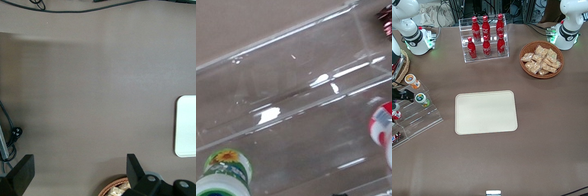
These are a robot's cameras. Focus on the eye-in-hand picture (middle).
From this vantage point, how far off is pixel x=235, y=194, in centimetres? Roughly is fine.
26 cm.
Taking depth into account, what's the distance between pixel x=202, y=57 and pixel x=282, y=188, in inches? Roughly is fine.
8 in.
